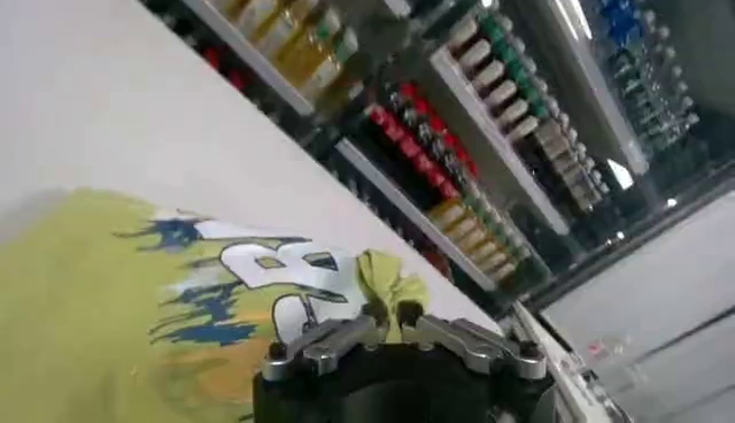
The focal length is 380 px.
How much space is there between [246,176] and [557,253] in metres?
1.36

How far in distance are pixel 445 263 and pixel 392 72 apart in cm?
89.6

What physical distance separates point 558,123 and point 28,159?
132.0 cm

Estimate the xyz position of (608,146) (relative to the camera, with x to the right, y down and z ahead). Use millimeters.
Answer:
(917, -267, 1441)

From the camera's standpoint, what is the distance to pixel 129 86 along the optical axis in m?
0.32

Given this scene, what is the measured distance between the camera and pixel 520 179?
1296mm

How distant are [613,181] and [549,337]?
2.170ft

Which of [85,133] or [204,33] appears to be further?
[204,33]

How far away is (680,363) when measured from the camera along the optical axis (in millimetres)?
2512

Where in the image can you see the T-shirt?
(80,312)

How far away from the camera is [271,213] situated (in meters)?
0.38

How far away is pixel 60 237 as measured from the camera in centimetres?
19.5

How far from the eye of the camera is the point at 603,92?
121.7 cm

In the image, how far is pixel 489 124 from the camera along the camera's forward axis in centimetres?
115.0

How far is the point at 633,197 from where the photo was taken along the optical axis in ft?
4.58

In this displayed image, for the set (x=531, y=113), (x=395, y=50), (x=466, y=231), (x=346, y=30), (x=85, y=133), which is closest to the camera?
(x=85, y=133)

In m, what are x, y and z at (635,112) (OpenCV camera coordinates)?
(0.919, -0.358, 1.294)

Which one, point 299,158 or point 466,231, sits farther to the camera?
point 466,231
